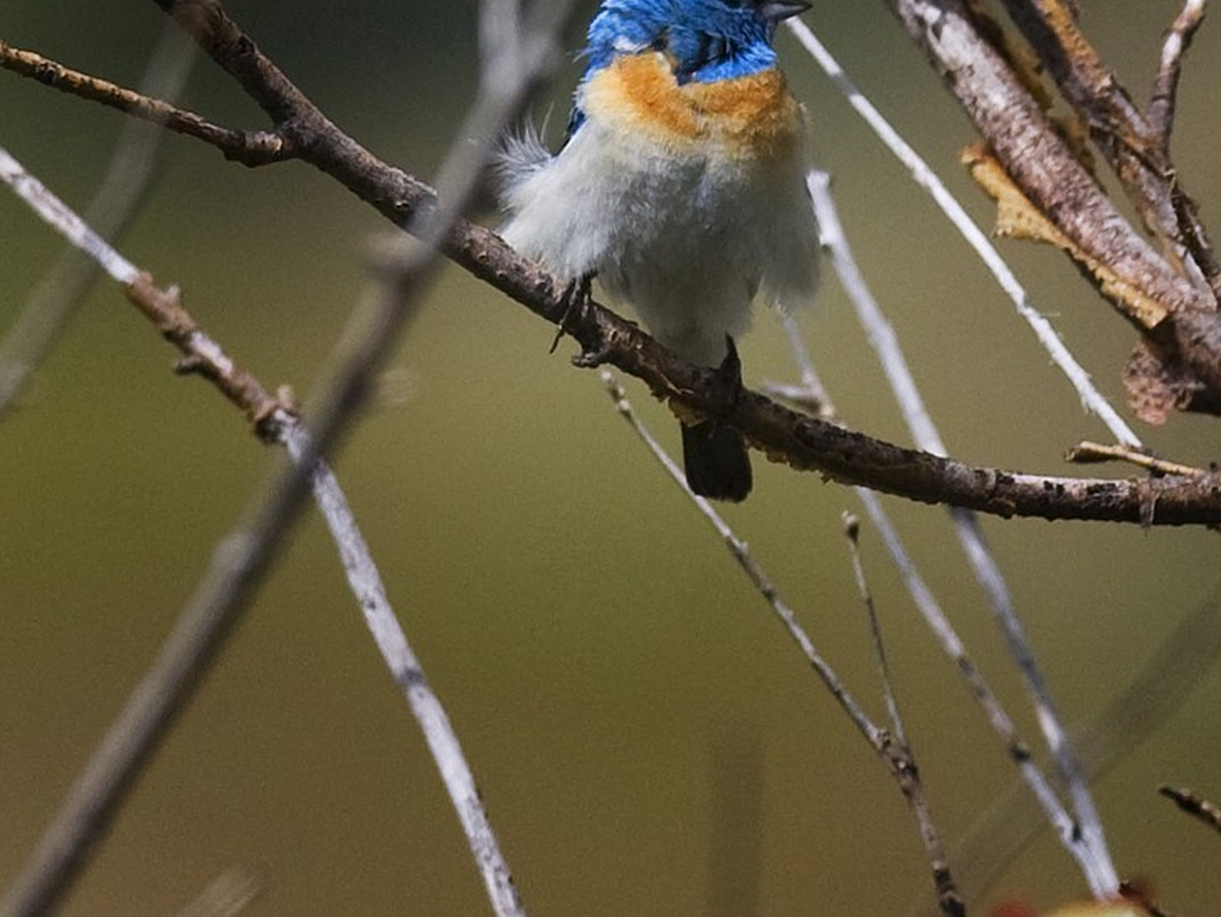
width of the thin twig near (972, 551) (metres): 0.005
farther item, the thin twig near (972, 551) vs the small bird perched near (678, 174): small bird perched
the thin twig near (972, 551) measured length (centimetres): 15.6
